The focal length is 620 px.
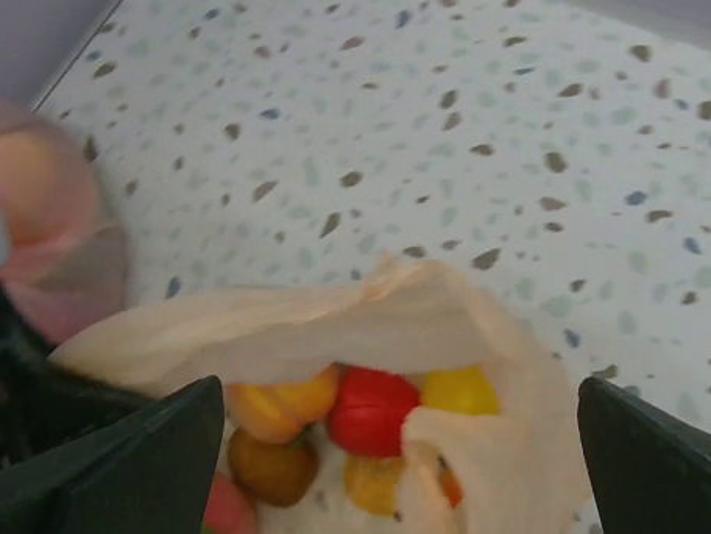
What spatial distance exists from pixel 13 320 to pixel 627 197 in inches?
16.69

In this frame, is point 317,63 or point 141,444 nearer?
point 141,444

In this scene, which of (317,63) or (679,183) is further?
(317,63)

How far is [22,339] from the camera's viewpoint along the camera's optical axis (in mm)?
286

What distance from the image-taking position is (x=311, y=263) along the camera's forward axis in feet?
1.72

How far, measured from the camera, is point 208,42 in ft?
2.10

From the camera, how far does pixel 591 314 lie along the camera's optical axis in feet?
1.48

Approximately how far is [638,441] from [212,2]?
66.0 centimetres

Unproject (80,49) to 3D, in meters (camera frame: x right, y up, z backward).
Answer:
(-0.287, 0.226, -0.684)

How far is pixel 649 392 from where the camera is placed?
41.9 cm

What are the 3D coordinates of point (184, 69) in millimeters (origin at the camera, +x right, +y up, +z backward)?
(-167, 193, -635)

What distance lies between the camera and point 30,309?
1.554 ft

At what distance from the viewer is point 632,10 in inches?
21.29

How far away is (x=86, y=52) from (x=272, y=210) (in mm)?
297

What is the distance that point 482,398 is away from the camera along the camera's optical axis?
1.236 ft

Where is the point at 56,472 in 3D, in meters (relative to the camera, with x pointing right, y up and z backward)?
(-0.043, -0.030, -0.089)

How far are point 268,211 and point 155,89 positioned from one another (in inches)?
7.61

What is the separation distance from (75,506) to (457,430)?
22.7 centimetres

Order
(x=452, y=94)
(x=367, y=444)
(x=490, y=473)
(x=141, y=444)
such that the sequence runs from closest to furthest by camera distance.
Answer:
(x=141, y=444), (x=490, y=473), (x=367, y=444), (x=452, y=94)

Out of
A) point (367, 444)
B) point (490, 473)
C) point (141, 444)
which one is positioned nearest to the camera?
point (141, 444)

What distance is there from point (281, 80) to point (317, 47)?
0.154 feet

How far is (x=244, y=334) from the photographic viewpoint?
292mm
